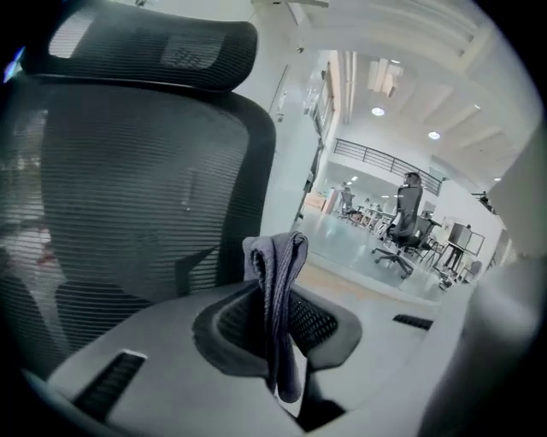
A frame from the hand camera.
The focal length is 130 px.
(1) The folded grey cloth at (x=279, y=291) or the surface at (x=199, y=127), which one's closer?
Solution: The folded grey cloth at (x=279, y=291).
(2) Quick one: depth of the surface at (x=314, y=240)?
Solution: Approx. 1.611 metres.
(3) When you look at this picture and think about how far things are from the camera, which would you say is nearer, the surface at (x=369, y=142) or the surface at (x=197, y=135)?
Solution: The surface at (x=197, y=135).
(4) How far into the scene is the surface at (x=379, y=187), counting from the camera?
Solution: Approx. 5.275 metres.
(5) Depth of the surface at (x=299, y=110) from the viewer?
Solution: Approx. 0.680 metres.
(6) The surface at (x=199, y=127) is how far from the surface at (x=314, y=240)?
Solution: Approx. 1.657 metres.
